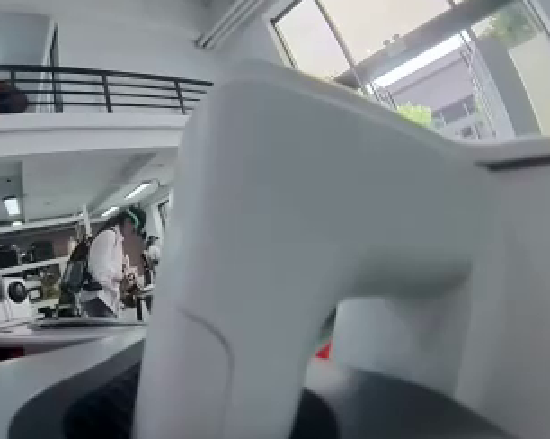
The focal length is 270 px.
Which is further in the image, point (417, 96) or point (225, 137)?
point (417, 96)

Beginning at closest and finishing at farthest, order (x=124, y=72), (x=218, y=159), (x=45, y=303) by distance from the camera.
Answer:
(x=218, y=159) < (x=45, y=303) < (x=124, y=72)

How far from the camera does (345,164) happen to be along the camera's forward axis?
9.3 cm

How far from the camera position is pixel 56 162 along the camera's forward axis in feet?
7.477

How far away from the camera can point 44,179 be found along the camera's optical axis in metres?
2.583

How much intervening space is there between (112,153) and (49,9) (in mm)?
2319

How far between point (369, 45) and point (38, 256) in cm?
455.9

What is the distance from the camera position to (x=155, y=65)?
3.208 meters

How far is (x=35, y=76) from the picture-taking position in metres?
2.118

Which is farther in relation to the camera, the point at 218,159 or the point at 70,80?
the point at 70,80

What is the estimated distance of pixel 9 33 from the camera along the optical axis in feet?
7.205

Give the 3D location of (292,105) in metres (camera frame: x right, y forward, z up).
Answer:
(0.007, 0.088, 0.037)

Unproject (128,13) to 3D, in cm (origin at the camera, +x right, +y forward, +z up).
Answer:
(-196.8, 288.2, 305.1)

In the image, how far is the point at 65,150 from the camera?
6.842ft

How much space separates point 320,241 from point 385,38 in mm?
4010

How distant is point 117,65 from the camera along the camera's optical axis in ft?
9.166

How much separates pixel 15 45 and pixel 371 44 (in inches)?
214.35

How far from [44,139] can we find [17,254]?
1.175 metres

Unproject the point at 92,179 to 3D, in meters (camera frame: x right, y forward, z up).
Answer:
(-2.641, 3.326, 0.556)

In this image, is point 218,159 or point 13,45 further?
point 13,45

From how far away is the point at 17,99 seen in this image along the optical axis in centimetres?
185.4

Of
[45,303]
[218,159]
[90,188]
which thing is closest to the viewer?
[218,159]

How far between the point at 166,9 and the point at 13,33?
2.569 metres
